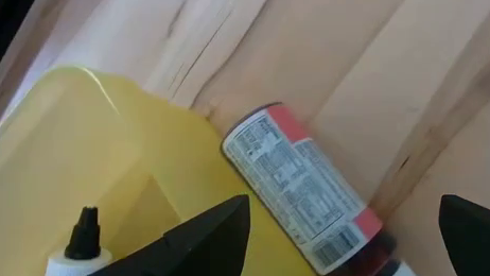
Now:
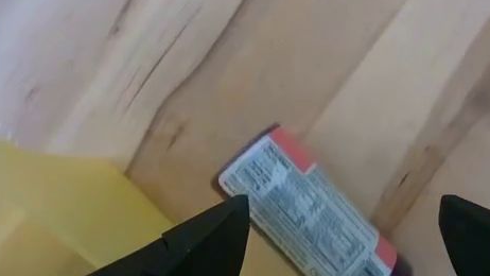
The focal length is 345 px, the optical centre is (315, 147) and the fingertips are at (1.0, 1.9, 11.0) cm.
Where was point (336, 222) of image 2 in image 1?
[317, 189]
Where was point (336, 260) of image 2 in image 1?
[313, 223]
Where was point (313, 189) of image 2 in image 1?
[299, 159]
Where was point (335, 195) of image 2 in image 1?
[321, 166]
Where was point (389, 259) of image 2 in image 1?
[370, 229]
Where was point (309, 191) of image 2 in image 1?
[295, 160]
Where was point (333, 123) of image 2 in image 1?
[339, 108]
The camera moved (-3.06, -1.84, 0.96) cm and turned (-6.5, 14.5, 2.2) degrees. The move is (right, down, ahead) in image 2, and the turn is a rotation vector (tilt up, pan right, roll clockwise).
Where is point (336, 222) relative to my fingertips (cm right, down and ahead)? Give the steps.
In image 1: (317, 189)
Lens distortion: small
With the camera's turn undone = (317, 189) rotated by (6.5, -14.5, -2.2) degrees = (229, 152)
Parallax in x = 229 - 336 = -107 px
Pixels from centre = 229 - 315 = -86 px
Depth = (focal length · move right - pixels from centre · move ahead) / parallax = (345 · (-3.06) - (-86) · 0.96) / (-107) = (-1055.7 - (-82.56)) / (-107) = -973.14 / (-107) = 9.1 cm
Right of the camera = (x - centre x) · depth / focal length = (336 - 315) · 9.1 / 345 = 0.6 cm
Down from the camera = (y - centre y) · depth / focal length = (222 - 147) · 9.1 / 345 = 2.0 cm
Offset = (right, down, depth) - fingertips = (0.6, 2.0, 9.1) - (1.0, 1.9, 11.0) = (-0.4, 0.1, -1.9) cm
Is that point where the fingertips would close? yes
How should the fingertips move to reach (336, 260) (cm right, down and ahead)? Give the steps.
In image 1: (313, 223)
Lens distortion: small
With the camera's turn undone = (313, 223) rotated by (6.5, -14.5, -2.2) degrees = (227, 186)
Parallax in x = 227 - 336 = -109 px
Pixels from centre = 227 - 315 = -88 px
Depth = (focal length · move right - pixels from centre · move ahead) / parallax = (345 · (-3.06) - (-88) · 0.96) / (-109) = (-1055.7 - (-84.48)) / (-109) = -971.22 / (-109) = 8.9 cm
Right of the camera = (x - centre x) · depth / focal length = (336 - 315) · 8.9 / 345 = 0.5 cm
Down from the camera = (y - centre y) · depth / focal length = (260 - 147) · 8.9 / 345 = 2.9 cm
Offset = (right, down, depth) - fingertips = (0.5, 2.9, 8.9) - (1.0, 1.9, 11.0) = (-0.5, 1.0, -2.1) cm
Is that point where the fingertips would close? yes
